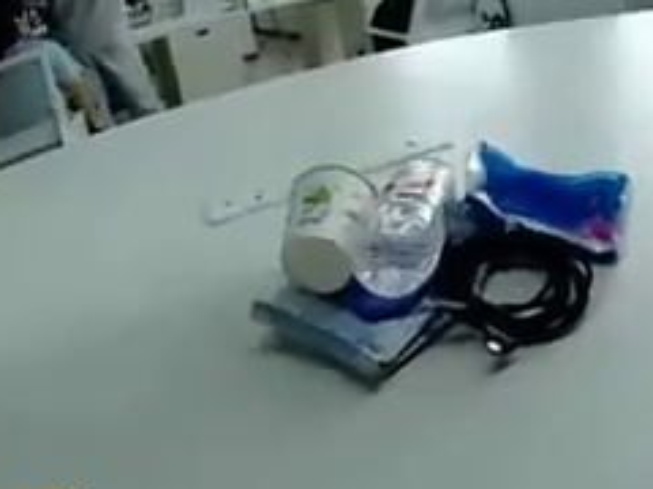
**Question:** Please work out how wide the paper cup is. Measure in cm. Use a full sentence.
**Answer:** The breadth of the paper cup is about 5.7 centimetres.

